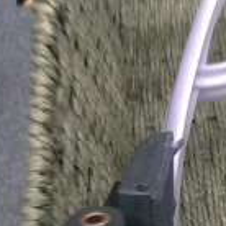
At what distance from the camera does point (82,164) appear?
13.1cm
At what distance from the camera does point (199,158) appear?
20.6cm
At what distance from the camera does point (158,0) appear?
25.8cm
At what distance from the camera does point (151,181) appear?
7.8cm
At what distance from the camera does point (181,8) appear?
25.1cm
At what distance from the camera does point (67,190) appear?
11.6cm
